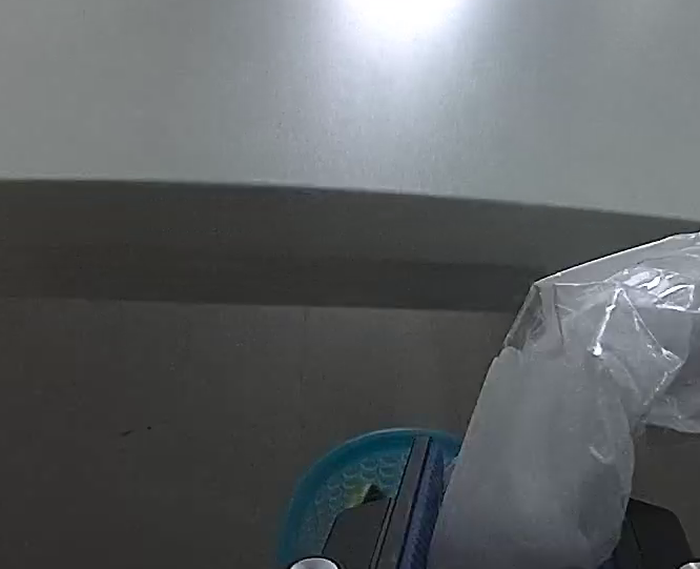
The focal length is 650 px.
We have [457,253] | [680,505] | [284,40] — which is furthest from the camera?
[680,505]

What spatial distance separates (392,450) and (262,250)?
1.820ft

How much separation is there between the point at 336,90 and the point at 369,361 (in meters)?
0.912

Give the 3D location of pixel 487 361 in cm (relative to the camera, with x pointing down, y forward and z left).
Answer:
(13.5, 110.9, -23.9)

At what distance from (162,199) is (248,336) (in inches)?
37.48

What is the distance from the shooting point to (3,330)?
1.038 m

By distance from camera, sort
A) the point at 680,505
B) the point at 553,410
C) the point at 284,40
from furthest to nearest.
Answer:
the point at 680,505 → the point at 284,40 → the point at 553,410

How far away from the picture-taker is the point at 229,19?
22.0cm

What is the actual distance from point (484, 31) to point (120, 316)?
0.980 m

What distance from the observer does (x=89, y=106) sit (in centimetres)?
16.8

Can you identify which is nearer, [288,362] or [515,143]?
[515,143]

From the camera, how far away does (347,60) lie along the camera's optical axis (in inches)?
8.07

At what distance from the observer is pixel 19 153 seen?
0.494 feet

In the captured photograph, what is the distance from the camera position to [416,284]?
196 millimetres

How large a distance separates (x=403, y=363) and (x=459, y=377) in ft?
0.325

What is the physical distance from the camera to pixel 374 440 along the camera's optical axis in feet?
2.218

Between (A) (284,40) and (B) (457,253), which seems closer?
(B) (457,253)

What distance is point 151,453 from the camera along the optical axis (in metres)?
0.912

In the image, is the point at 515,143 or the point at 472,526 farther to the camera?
the point at 515,143

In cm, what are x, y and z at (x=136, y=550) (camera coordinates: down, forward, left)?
(35.1, 79.8, 30.8)

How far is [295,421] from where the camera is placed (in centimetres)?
98.2

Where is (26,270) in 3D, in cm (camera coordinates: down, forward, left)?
(-0.5, 17.5, 9.7)

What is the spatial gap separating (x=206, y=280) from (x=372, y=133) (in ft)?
0.209
